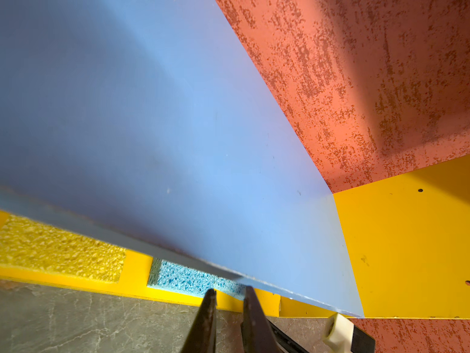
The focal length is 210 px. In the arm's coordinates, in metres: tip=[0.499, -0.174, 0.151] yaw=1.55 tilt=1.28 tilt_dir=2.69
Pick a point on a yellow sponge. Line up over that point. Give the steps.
Yellow sponge: pixel (31, 245)
Going straight down, the gripper lands at: (89, 310)
Gap right in the picture ≈ -0.058 m
Gap up in the picture ≈ 0.029 m
Picture right, in the arm's axes = (cos(yaw), sin(yaw)) = (cos(1.55), sin(1.55)) = (0.021, 1.000)
Picture up, in the arm's axes = (-sin(yaw), cos(yaw)) = (-1.000, 0.021)
Move = gap right * picture right + gap up * picture up = -0.058 * (0.021, 1.000) + 0.029 * (-1.000, 0.021) = (-0.030, -0.057) m
New position = tip + move = (0.499, -0.174) + (-0.030, -0.057) = (0.469, -0.231) m
Distance to move = sqrt((-0.030)^2 + (-0.057)^2) = 0.064 m
Lined up before the move (within 0.02 m)? 0.064 >= 0.02, so no
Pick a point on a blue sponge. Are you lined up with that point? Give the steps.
Blue sponge: pixel (175, 278)
Going straight down, the gripper lands at: (89, 310)
Gap right in the picture ≈ 0.056 m
Gap up in the picture ≈ 0.027 m
Picture right, in the arm's axes = (cos(yaw), sin(yaw)) = (cos(1.55), sin(1.55)) = (0.021, 1.000)
Picture up, in the arm's axes = (-sin(yaw), cos(yaw)) = (-1.000, 0.021)
Move = gap right * picture right + gap up * picture up = 0.056 * (0.021, 1.000) + 0.027 * (-1.000, 0.021) = (-0.026, 0.057) m
New position = tip + move = (0.499, -0.174) + (-0.026, 0.057) = (0.473, -0.117) m
Distance to move = sqrt((-0.026)^2 + 0.057^2) = 0.063 m
Lined up (within 0.02 m)? 0.063 >= 0.02, so no
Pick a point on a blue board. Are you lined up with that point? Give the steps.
Blue board: pixel (217, 185)
Going straight down, the gripper lands at: (89, 310)
Gap right in the picture ≈ -0.022 m (measured parallel to the ground, though from here the point appears right of the landing spot)
Gap up in the picture ≈ 0.044 m
Picture right, in the arm's axes = (cos(yaw), sin(yaw)) = (cos(1.55), sin(1.55)) = (0.021, 1.000)
Picture up, in the arm's axes = (-sin(yaw), cos(yaw)) = (-1.000, 0.021)
Move = gap right * picture right + gap up * picture up = -0.022 * (0.021, 1.000) + 0.044 * (-1.000, 0.021) = (-0.044, -0.021) m
New position = tip + move = (0.499, -0.174) + (-0.044, -0.021) = (0.455, -0.195) m
Distance to move = sqrt((-0.044)^2 + (-0.021)^2) = 0.049 m
Lined up (within 0.02 m)? 0.049 >= 0.02, so no
